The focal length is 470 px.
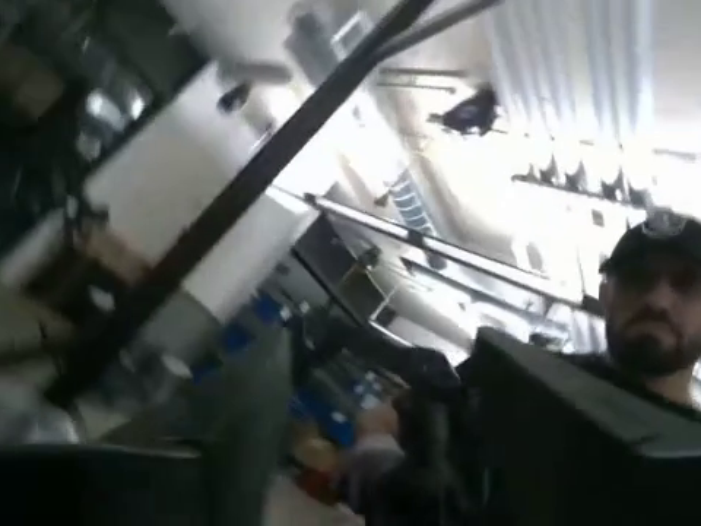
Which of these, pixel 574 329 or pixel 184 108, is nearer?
pixel 574 329

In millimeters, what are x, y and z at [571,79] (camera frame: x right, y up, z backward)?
(895, 742, -1920)

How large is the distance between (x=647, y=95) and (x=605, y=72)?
183 mm

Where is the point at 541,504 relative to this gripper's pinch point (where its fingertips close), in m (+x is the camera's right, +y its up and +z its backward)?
(0.023, -0.020, 0.031)

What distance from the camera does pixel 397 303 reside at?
4749 mm

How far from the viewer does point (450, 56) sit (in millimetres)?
2810

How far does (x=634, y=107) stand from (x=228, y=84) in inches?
146.99

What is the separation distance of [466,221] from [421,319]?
132.3cm

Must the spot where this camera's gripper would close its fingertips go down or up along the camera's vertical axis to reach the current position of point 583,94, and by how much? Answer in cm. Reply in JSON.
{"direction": "up", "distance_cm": 71.1}

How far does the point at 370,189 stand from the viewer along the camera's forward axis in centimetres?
391.2

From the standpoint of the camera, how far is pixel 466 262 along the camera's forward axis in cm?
298.3

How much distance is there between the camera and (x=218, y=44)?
418.7 centimetres

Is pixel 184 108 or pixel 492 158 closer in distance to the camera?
pixel 492 158

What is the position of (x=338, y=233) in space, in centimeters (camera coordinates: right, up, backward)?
(-12.2, 28.6, -454.8)

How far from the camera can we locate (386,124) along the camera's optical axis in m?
3.47

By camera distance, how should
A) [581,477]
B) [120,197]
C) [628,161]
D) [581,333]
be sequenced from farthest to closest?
[120,197] > [581,333] > [628,161] > [581,477]

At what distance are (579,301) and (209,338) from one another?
2410mm

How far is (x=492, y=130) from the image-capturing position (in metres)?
2.85

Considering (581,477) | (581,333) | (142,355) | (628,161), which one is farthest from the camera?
(581,333)

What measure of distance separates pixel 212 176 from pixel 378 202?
1.76 meters

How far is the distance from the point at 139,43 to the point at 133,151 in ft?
3.04

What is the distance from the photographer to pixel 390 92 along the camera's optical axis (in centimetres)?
334.8

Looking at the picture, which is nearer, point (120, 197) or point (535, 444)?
point (535, 444)

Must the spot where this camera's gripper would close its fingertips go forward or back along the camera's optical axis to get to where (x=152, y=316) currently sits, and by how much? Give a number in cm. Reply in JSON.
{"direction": "forward", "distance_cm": 52.8}

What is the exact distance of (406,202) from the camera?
12.216 ft

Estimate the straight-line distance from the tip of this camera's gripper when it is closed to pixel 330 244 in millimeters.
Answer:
4448

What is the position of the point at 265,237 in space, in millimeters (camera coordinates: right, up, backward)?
(-731, 218, -4039)
